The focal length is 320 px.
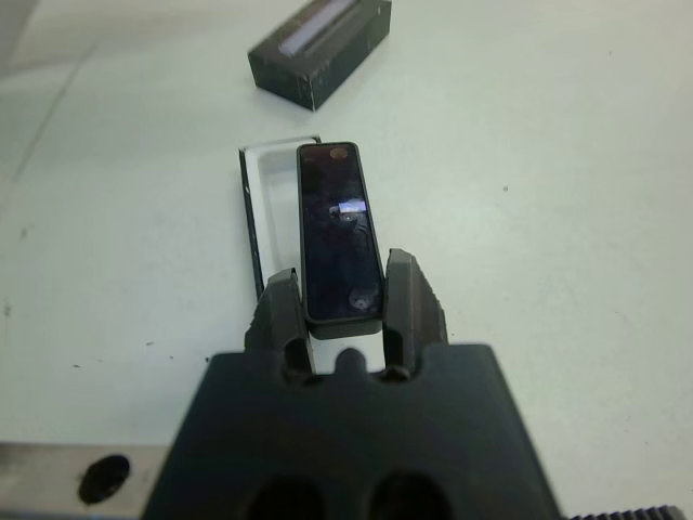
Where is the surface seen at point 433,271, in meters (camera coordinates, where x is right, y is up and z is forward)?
(0.043, 0.004, 0.180)

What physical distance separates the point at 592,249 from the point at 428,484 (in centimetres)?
20.0

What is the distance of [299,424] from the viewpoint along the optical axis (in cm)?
5.0

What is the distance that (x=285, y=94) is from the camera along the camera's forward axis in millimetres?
226

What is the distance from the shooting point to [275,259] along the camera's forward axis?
0.161m

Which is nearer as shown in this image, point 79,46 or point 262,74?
point 262,74

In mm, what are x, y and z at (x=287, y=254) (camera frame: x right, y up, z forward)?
(-39, 13, 179)

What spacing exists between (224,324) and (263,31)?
24.6 cm

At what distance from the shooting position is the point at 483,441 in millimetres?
47

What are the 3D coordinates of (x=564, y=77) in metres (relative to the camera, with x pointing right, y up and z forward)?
(0.163, 0.158, 0.251)

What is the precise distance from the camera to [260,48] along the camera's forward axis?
218 mm

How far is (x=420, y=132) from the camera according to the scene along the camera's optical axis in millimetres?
223

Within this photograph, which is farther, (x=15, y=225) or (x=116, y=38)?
(x=116, y=38)

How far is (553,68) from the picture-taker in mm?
254

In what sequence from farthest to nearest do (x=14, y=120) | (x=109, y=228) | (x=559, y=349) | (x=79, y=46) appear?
(x=79, y=46), (x=14, y=120), (x=109, y=228), (x=559, y=349)

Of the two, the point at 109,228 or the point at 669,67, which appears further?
the point at 669,67

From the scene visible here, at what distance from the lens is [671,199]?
0.671ft

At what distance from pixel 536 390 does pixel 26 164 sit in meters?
0.332

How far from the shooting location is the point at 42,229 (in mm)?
184

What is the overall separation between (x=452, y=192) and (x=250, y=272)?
5.19 inches

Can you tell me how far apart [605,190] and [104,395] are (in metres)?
0.307

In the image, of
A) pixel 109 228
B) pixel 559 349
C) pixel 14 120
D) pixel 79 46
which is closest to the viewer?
pixel 559 349

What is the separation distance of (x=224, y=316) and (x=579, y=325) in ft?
0.614
